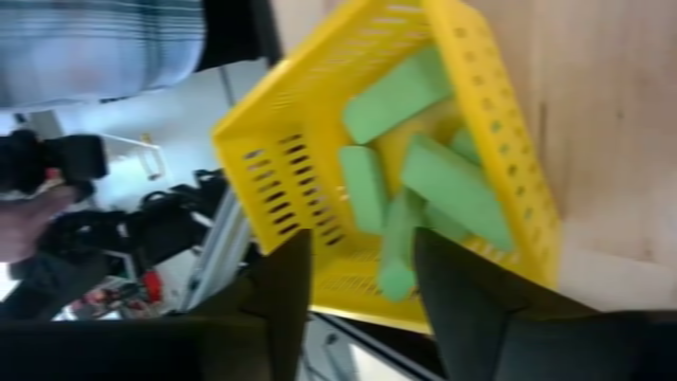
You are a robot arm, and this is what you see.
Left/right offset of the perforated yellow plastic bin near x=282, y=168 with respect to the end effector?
44 millimetres left
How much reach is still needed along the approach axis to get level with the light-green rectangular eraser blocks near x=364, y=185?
79 millimetres
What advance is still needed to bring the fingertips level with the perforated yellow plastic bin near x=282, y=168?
106 millimetres
